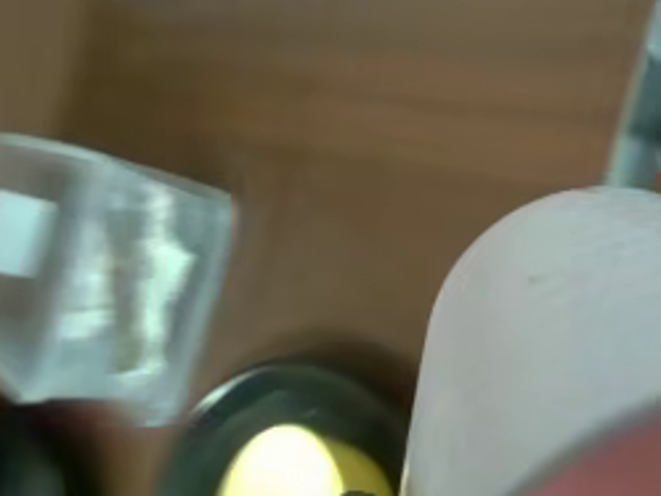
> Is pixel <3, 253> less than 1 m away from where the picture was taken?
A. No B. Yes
B
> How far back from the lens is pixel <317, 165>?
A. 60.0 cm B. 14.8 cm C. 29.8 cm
A
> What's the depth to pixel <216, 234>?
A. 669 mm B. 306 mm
A
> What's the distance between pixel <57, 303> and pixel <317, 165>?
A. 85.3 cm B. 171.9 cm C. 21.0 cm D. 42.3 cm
C
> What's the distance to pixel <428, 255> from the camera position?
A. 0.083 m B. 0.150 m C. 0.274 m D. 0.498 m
D
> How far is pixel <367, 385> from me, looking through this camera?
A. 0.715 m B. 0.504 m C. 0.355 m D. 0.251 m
B
